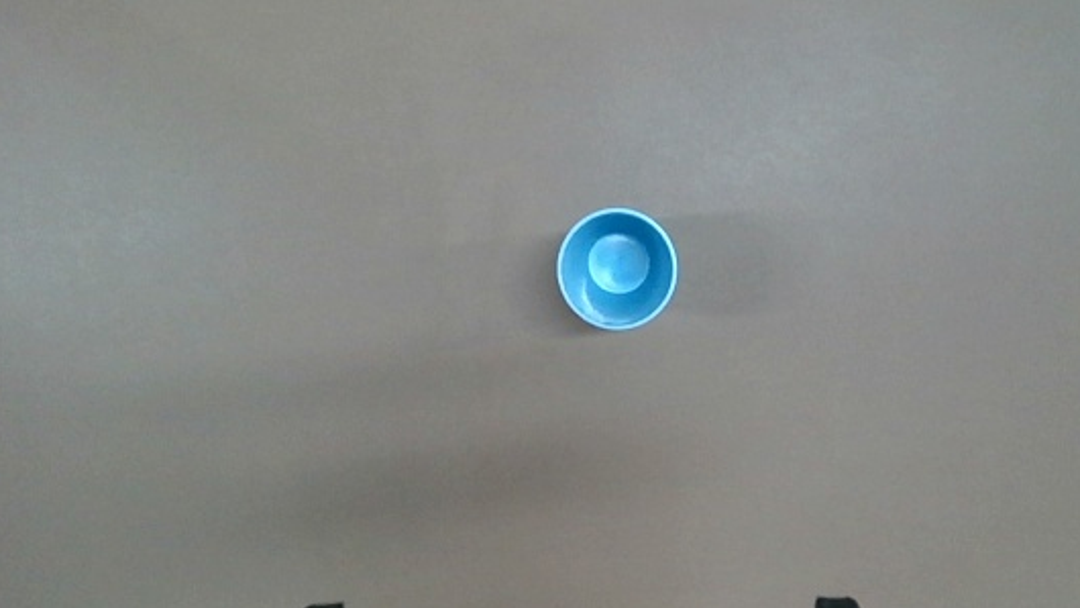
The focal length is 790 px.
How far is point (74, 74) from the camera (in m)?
0.601
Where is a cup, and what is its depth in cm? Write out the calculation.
Pixel: (616, 270)
Edges: (557, 269), (677, 269)
Size in the image = 677 - 557 = 120 px
Physical size ≈ 8.5 cm
Depth = focal length * physical size / size in the image = 790 * 8.5 / 120 = 56.0 cm
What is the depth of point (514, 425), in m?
0.633
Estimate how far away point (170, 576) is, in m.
0.651
